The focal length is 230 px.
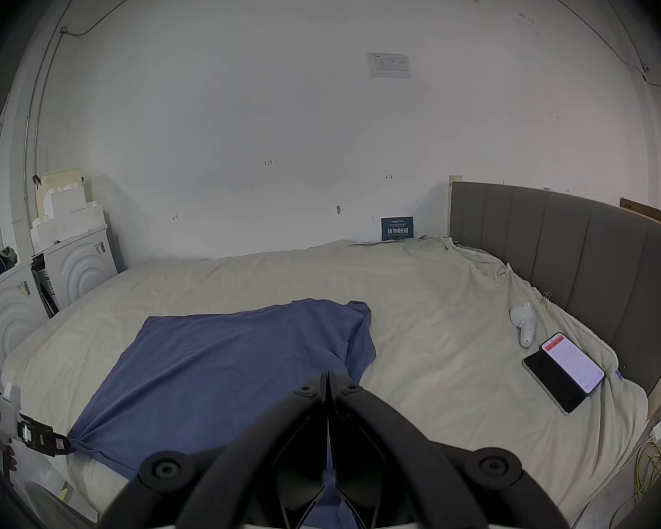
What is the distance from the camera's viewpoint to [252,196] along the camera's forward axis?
115.4 centimetres

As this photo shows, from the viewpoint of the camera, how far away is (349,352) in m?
0.41

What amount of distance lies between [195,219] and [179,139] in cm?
49.8

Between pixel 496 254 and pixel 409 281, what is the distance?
0.37 meters

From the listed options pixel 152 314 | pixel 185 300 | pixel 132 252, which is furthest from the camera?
pixel 132 252

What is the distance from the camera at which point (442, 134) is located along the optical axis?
1022 millimetres

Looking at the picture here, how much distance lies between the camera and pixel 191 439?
24.4cm

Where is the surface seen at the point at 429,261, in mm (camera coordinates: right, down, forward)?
(361, -13, 789)

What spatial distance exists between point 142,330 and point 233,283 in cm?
36.9

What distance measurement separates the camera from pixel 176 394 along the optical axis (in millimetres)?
323

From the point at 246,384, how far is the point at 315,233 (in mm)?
946

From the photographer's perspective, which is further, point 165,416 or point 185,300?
point 185,300

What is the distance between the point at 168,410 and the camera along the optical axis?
11.26 inches

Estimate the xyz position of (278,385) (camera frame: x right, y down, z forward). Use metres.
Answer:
(-0.091, 0.208, 0.356)

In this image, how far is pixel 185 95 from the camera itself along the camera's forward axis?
36.69 inches

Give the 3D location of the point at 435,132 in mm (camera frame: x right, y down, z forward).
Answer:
(558, -708, 1021)

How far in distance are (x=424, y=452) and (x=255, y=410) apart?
350mm

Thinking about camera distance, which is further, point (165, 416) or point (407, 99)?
point (407, 99)

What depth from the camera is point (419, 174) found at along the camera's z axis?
1.10m

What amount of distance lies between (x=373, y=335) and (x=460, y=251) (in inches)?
23.40

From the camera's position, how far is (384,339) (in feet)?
1.47

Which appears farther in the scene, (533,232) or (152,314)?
(152,314)

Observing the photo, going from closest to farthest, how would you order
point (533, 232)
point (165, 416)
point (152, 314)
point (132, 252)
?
point (165, 416) < point (533, 232) < point (152, 314) < point (132, 252)
